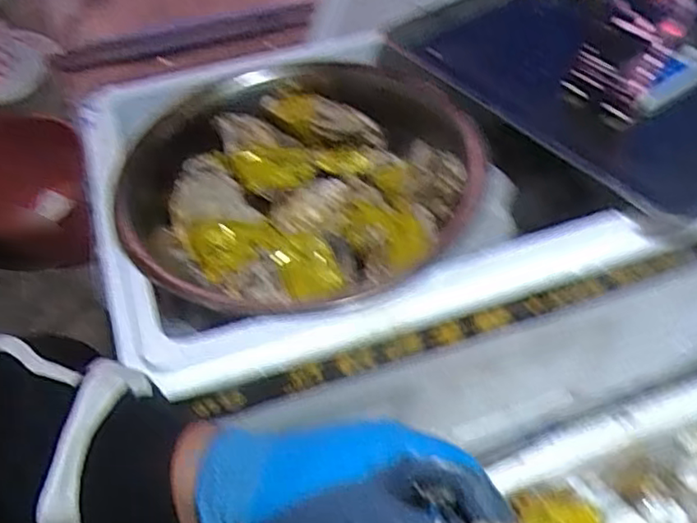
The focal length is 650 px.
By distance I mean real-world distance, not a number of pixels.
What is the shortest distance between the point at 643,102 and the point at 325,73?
31.3 cm

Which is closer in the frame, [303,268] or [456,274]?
[456,274]

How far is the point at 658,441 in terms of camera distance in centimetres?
72.2

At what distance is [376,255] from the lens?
0.516 m

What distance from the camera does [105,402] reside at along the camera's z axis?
0.380 metres

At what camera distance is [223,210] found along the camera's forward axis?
1.996 feet

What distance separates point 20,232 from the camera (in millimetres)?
1220

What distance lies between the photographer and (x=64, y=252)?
4.031 ft

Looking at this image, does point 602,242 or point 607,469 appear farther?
point 607,469

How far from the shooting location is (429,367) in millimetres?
527

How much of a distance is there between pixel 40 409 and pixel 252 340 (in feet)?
0.460

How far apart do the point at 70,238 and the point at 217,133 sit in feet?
2.323

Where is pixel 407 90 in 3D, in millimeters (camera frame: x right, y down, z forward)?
(59, -172, 654)

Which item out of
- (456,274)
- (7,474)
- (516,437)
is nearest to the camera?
(7,474)

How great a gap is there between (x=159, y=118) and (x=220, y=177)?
101 millimetres

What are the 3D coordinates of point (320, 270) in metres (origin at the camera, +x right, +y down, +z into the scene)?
(-0.023, 0.008, 0.546)

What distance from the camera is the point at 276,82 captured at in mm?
665

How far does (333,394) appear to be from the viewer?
19.91 inches

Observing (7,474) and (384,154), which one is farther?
(384,154)

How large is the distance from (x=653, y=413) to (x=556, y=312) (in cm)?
28.3

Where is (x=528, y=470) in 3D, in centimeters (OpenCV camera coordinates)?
(18.7, 21.7, 67.4)

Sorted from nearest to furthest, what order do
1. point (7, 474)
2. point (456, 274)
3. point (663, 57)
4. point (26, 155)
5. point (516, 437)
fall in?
1. point (7, 474)
2. point (456, 274)
3. point (663, 57)
4. point (516, 437)
5. point (26, 155)

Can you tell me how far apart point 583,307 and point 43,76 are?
1.180 meters
